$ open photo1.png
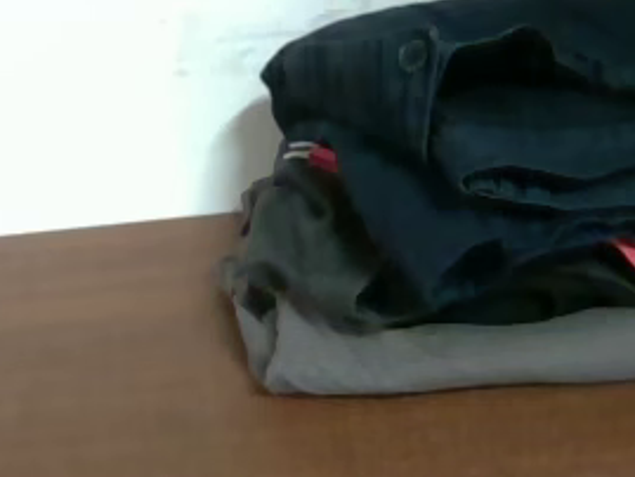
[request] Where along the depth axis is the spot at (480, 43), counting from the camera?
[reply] 374 millimetres
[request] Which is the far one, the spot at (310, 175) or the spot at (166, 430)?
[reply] the spot at (310, 175)
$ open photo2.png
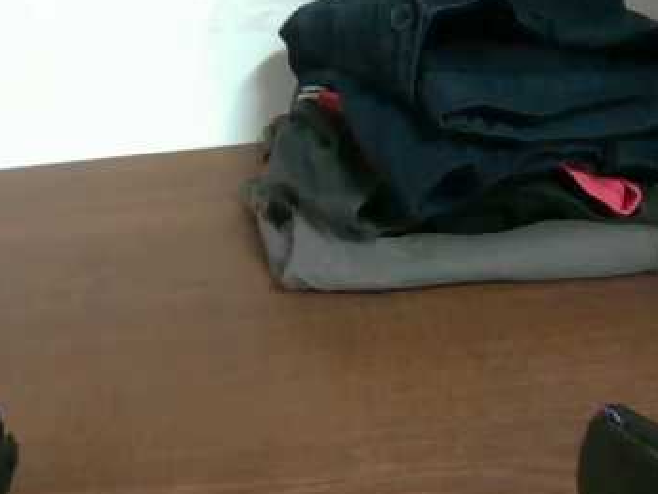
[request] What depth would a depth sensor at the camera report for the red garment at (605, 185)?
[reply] 402 millimetres
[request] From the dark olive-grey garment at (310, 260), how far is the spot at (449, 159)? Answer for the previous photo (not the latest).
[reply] 93 millimetres
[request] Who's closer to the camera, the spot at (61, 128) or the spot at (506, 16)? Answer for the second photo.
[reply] the spot at (506, 16)
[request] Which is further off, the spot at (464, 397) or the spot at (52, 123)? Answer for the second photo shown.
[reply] the spot at (52, 123)
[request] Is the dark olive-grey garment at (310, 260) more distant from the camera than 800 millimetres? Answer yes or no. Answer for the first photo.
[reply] no
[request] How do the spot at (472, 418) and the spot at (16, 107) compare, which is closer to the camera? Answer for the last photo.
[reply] the spot at (472, 418)
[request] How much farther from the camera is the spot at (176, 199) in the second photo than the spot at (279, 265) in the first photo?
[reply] 121 millimetres
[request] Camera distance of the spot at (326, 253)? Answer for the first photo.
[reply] 405 millimetres
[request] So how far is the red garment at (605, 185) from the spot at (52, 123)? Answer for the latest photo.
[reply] 489 millimetres
